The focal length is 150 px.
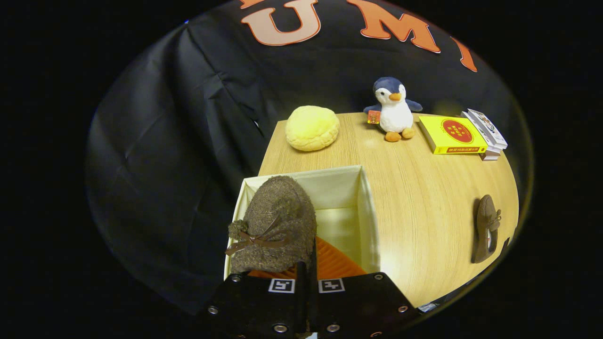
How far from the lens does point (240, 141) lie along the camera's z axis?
0.816 metres

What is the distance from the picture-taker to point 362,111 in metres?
0.631

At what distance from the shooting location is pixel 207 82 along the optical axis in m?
0.483

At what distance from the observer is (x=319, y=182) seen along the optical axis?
9.49 inches

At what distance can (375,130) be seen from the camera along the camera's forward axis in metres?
0.477

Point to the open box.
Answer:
[365, 207]

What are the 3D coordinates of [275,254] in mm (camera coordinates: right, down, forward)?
(-22, 65, 96)

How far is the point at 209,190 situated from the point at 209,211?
122 millimetres

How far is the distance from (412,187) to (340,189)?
22.9 centimetres

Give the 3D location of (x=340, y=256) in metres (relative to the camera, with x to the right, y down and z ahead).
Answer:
(0.026, 0.070, 0.100)

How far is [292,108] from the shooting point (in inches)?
28.31

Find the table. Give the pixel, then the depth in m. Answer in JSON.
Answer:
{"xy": [424, 188], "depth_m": 0.317}

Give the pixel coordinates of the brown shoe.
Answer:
(275, 226)

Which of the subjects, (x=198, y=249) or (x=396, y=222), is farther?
(x=198, y=249)

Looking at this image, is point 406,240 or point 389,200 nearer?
point 406,240

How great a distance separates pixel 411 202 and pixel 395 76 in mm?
554

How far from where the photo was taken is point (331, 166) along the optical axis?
0.441m

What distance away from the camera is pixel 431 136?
35.5 centimetres

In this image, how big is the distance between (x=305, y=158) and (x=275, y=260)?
0.416 metres

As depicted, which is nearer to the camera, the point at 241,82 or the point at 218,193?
the point at 241,82
